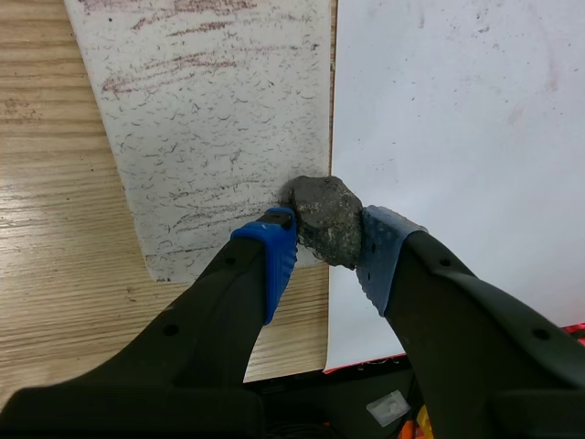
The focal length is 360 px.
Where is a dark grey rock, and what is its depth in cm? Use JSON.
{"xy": [327, 209], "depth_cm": 12.0}
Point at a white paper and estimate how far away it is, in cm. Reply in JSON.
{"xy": [460, 113], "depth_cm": 12.1}
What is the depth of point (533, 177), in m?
0.141
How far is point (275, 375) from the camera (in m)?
0.176
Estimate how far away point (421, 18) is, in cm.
10.3
